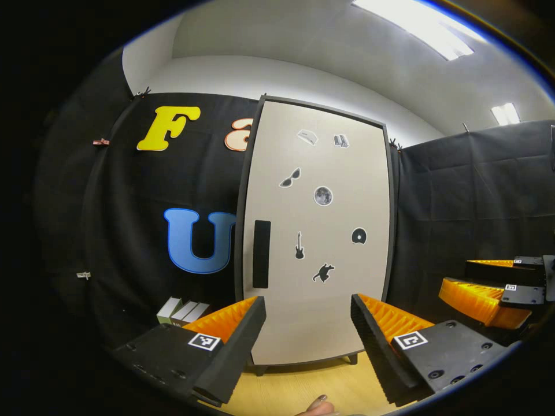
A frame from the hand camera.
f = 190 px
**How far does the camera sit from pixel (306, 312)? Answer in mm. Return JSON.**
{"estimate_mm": 364}

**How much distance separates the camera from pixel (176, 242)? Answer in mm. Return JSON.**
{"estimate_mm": 707}

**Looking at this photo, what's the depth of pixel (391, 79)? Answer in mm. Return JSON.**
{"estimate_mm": 929}

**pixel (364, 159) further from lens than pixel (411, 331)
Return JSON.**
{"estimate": true}

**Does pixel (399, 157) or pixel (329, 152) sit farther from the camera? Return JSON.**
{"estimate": "pixel (399, 157)"}

